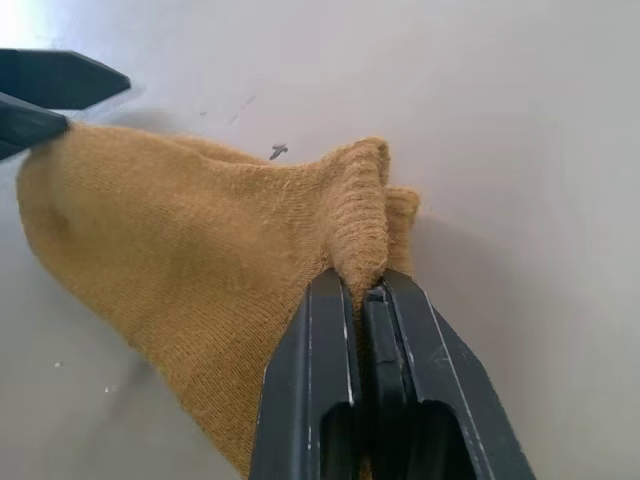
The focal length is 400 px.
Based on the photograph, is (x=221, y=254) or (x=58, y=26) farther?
(x=58, y=26)

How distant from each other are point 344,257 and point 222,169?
6.9 cm

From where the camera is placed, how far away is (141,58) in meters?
0.235

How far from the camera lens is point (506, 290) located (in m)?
0.115

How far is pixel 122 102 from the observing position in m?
0.220

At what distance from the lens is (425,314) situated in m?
0.070

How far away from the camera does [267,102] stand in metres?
0.185

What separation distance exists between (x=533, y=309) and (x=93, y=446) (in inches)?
5.61

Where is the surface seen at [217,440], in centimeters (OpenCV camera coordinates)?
(-2.3, 4.7, 9.2)

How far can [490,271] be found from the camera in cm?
11.9

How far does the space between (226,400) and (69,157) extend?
115mm

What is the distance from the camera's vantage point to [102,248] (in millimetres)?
143

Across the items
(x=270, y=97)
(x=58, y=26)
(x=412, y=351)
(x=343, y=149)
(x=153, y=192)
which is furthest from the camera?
(x=58, y=26)

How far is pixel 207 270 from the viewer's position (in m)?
0.122

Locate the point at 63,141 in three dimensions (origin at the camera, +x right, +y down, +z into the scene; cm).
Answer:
(-9.8, -3.8, 15.3)

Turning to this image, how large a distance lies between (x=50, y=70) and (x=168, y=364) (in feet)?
0.584

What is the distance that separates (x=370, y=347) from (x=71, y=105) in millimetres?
219

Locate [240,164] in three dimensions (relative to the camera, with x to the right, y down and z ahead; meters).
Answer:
(-0.025, -0.026, 0.135)

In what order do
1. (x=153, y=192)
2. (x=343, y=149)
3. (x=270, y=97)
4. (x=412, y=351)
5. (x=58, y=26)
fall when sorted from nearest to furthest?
(x=412, y=351), (x=343, y=149), (x=153, y=192), (x=270, y=97), (x=58, y=26)

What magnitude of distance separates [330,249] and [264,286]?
0.026m

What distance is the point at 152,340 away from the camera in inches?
4.59
